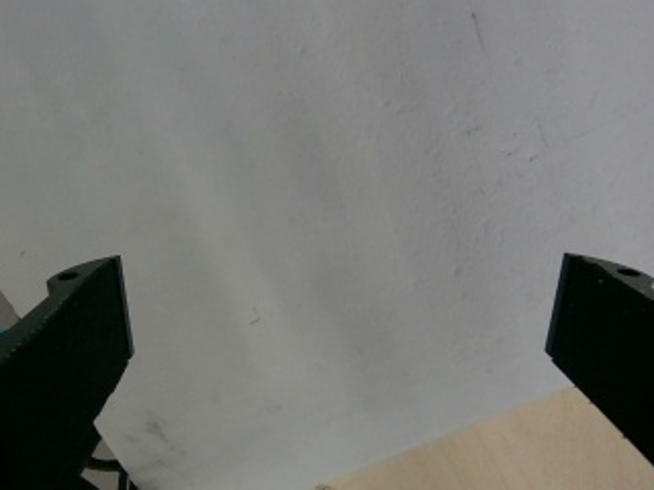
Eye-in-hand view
Of the two, the point at (139, 148) and the point at (328, 356), which one is farther back?
=> point at (328, 356)
How far off is the point at (344, 66) from whoever took this picture? Give it in cm. Leave out the unit.
=> 18.1
How far is the point at (148, 419) from the point at (139, 148)? Give it in cm. Leave out the unit.
=> 13.4
Could you estimate how far the point at (428, 160) is from the camera? Give it in cm. Leave out the unit.
=> 19.6
Check: the point at (148, 419) nearer than 10 centimetres to camera? Yes or no?
=> No
i need the depth for the point at (231, 323)
Give it in cm. Leave out the unit.
=> 20.6
In this image, is the point at (507, 331) over 9 centimetres away from the camera? Yes or no?
=> Yes
